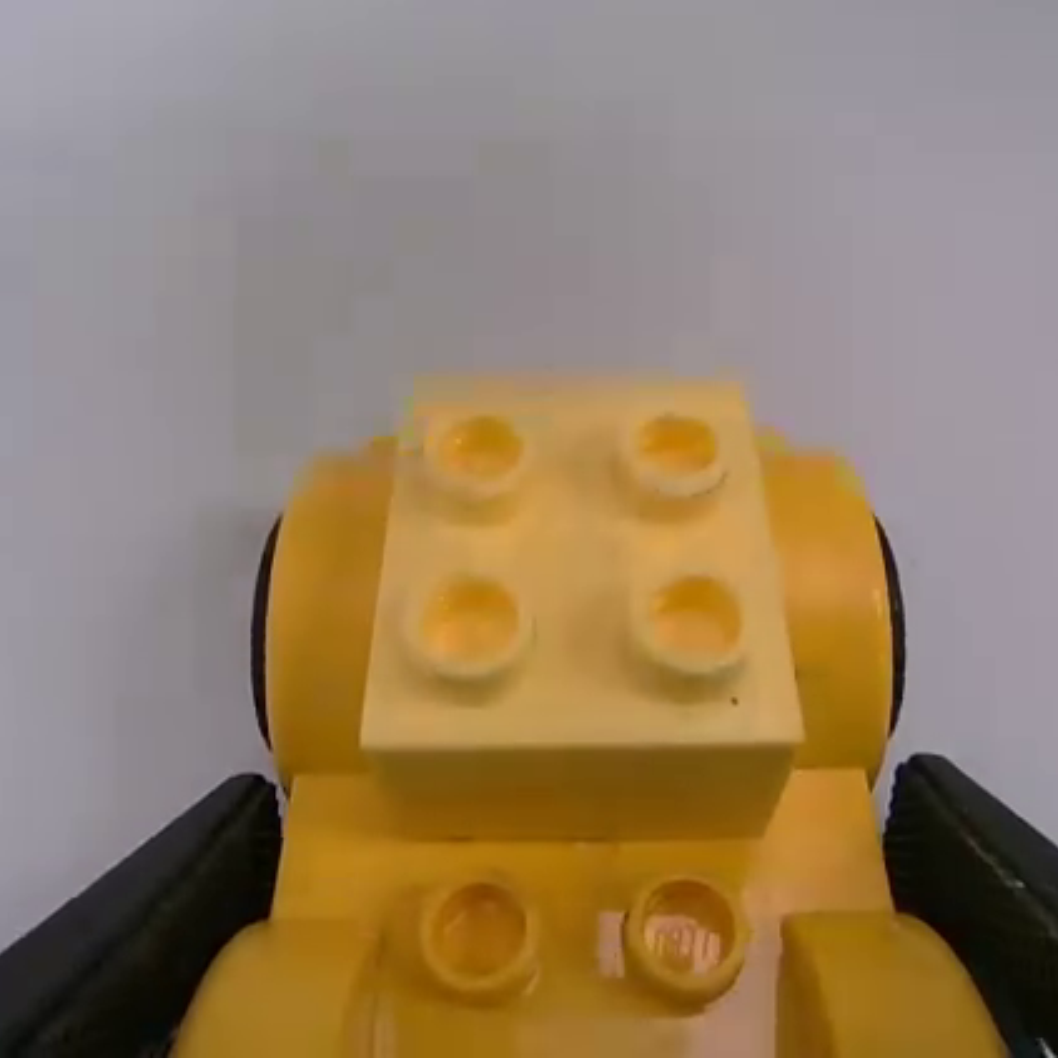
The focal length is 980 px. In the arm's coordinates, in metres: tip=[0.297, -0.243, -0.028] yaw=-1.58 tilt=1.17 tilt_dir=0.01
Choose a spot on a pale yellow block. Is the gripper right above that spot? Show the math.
Pale yellow block: at (580, 517)
Where the gripper would land: (580, 821)
Gap right in the picture ≈ 0.002 m
Gap up in the picture ≈ 0.015 m
Picture right, in the arm's axes = (cos(yaw), sin(yaw)) = (cos(-1.58), sin(-1.58)) = (-0.009, -1.000)
Picture up, in the arm's axes = (-sin(yaw), cos(yaw)) = (1.000, -0.009)
Move = gap right × picture right + gap up × picture up = 0.002 × (-0.009, -1.000) + 0.015 × (1.000, -0.009) = (0.015, -0.002) m
New position = tip + move = (0.297, -0.243) + (0.015, -0.002) = (0.312, -0.245) m
Distance to move = √(0.015² + (-0.002)²) = 0.015 m
Lined up (within 0.02 m)? 0.015 < 0.02, so yes
